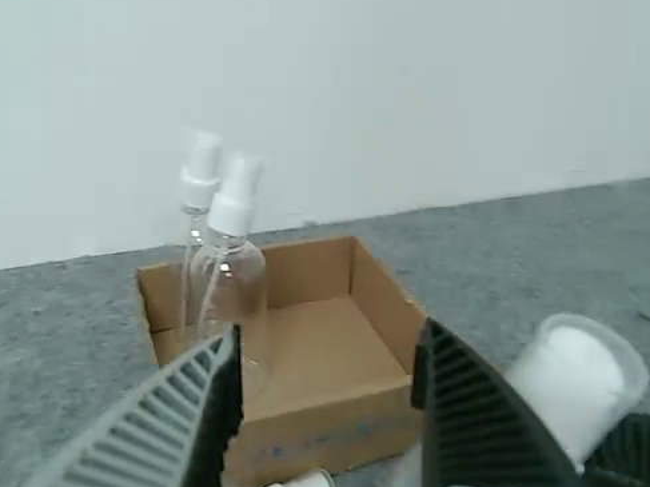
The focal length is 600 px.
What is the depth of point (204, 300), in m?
0.331
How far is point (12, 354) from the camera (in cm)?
38.2
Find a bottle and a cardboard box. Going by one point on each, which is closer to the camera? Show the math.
Bottle: at (230, 268), depth ~ 31.8 cm
Cardboard box: at (333, 410), depth ~ 28.2 cm
Comparison: 28.2 < 31.8
Answer: cardboard box
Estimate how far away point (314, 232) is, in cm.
53.4
